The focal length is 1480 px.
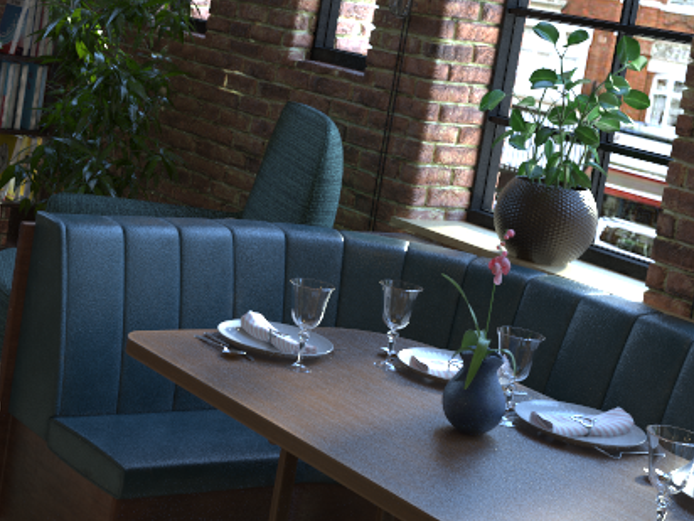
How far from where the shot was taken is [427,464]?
9.31 feet

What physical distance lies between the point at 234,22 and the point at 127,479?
2.36 m

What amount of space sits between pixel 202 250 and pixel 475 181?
119 cm

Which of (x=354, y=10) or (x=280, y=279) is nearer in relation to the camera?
(x=280, y=279)

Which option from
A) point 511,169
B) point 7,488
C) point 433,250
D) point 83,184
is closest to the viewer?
point 7,488

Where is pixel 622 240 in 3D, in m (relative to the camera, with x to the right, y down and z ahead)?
(0.78, -0.06, 4.37)

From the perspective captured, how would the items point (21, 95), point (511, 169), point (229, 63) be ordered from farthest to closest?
point (21, 95) > point (229, 63) > point (511, 169)

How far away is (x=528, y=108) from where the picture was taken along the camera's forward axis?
4.36 metres

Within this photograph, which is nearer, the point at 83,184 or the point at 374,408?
the point at 374,408

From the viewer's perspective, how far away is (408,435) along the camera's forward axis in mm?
2989

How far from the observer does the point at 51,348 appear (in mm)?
3631

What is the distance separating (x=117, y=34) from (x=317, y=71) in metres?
0.71

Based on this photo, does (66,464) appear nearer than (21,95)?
Yes

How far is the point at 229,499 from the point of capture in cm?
361

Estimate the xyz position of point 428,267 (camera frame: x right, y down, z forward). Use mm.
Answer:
(217, 15, 4099)

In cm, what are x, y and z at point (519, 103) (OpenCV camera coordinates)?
(49, -45, 432)

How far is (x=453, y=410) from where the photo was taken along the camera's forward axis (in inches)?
120

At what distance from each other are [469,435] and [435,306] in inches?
41.0

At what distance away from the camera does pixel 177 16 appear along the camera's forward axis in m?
4.97

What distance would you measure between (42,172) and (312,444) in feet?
9.42

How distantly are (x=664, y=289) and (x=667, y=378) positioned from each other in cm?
33

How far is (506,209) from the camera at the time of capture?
4.22m

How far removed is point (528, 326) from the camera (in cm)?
397
